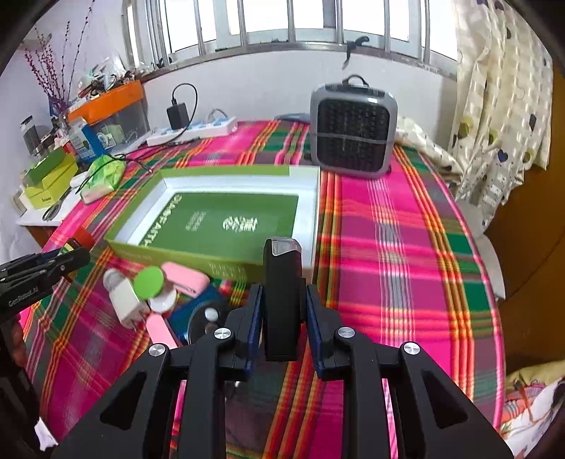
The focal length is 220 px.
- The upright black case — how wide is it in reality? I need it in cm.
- About 2.1 centimeters
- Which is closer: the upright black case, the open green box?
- The upright black case
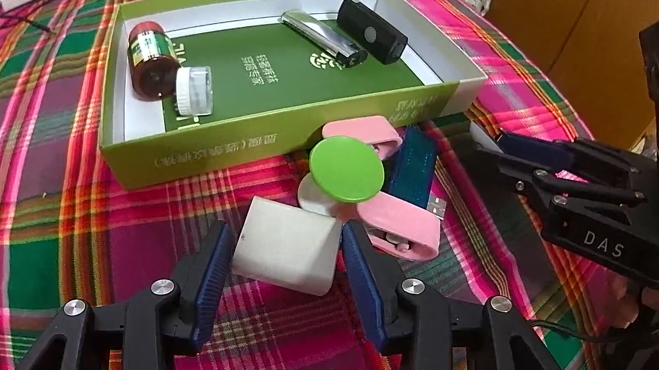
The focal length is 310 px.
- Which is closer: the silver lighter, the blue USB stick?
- The blue USB stick
